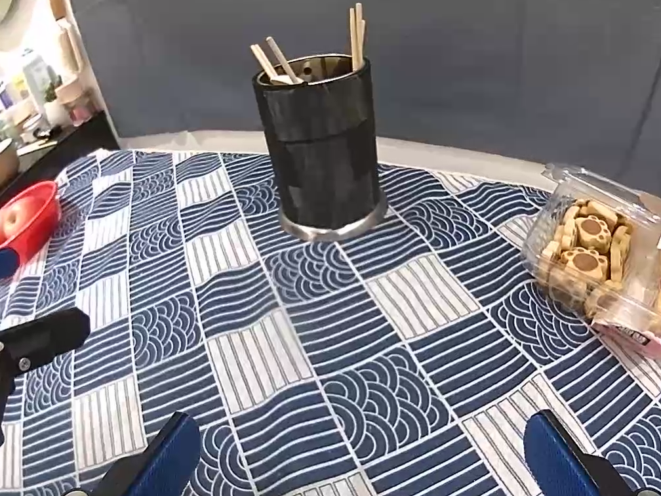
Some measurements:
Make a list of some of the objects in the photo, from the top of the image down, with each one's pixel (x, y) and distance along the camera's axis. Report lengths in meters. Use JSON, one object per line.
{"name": "black cylindrical container", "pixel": [320, 132], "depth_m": 0.313}
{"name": "paw-shaped cookie", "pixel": [593, 233], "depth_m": 0.316}
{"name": "paw-shaped cookie", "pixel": [589, 264], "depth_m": 0.292}
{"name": "paw-shaped cookie", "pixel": [603, 297], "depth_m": 0.277}

